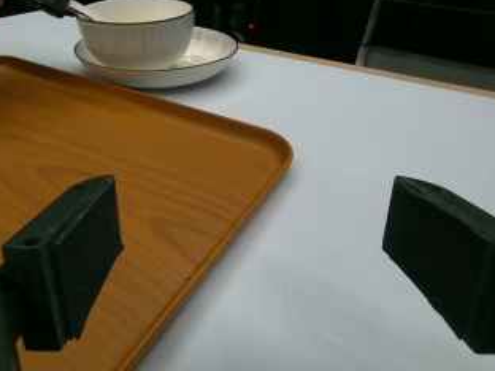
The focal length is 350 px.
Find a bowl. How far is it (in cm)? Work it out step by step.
Location: (138, 38)
Edge pixels: (81, 33), (191, 33)
Size in pixels = 191 - 81 = 110 px
Physical size ≈ 10.3 cm
Distance from the camera = focal length × physical size / size in pixels = 350 × 10.3 / 110 = 32.8 cm
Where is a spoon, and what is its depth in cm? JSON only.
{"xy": [78, 10], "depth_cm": 33.3}
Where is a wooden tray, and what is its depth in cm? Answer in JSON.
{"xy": [8, 129], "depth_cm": 28.0}
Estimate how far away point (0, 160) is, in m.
0.246
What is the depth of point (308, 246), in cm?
19.3
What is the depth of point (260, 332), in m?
0.152
